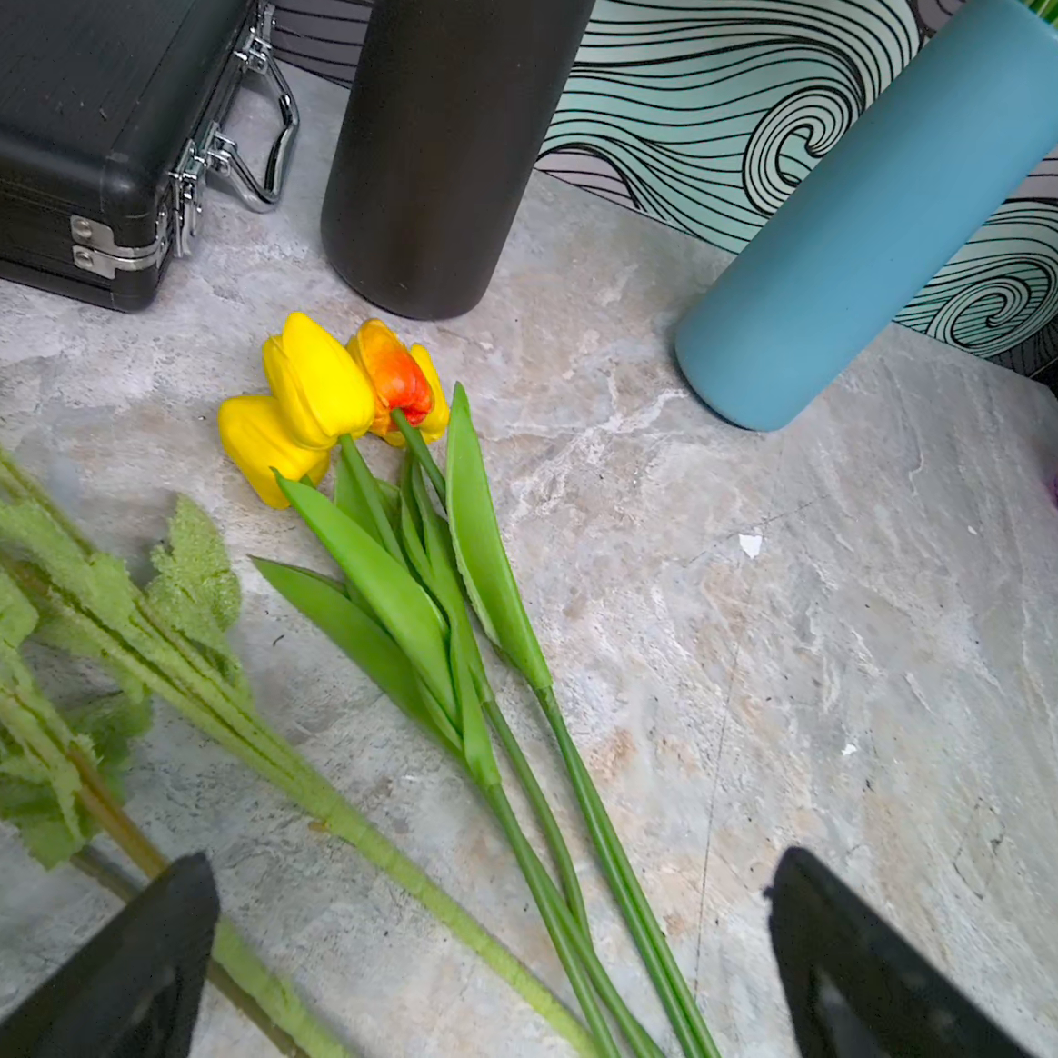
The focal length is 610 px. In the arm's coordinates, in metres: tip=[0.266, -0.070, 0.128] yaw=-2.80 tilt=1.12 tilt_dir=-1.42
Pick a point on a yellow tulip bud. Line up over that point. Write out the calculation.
Yellow tulip bud: at (318, 382)
Spot straight below the gripper: (342, 932)
Error right in the image ≈ -0.042 m
Error up in the image ≈ 0.153 m
Image right, in the arm's axes = (cos(yaw), sin(yaw)) = (cos(-2.80), sin(-2.80)) = (-0.942, -0.335)
Image up, in the arm's axes = (-sin(yaw), cos(yaw)) = (0.335, -0.942)
Move = error right * image right + error up * image up = -0.042 * (-0.942, -0.335) + 0.153 * (0.335, -0.942) = (0.091, -0.130) m
Target = tip + move = (0.266, -0.070) + (0.091, -0.130) = (0.357, -0.200) m
Distance to move = sqrt(0.091^2 + (-0.130)^2) = 0.159 m
Lined up before the move (within 0.02 m)? 0.159 >= 0.02, so no
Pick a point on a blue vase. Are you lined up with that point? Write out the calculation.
Blue vase: at (997, 86)
Spot straight below the gripper: (342, 932)
Error right in the image ≈ 0.212 m
Error up in the image ≈ 0.291 m
Image right, in the arm's axes = (cos(yaw), sin(yaw)) = (cos(-2.80), sin(-2.80)) = (-0.942, -0.335)
Image up, in the arm's axes = (-sin(yaw), cos(yaw)) = (0.335, -0.942)
Move = error right * image right + error up * image up = 0.212 * (-0.942, -0.335) + 0.291 * (0.335, -0.942) = (-0.102, -0.345) m
Target = tip + move = (0.266, -0.070) + (-0.102, -0.345) = (0.164, -0.415) m
Distance to move = sqrt((-0.102)^2 + (-0.345)^2) = 0.360 m
Lined up (within 0.02 m)? 0.360 >= 0.02, so no
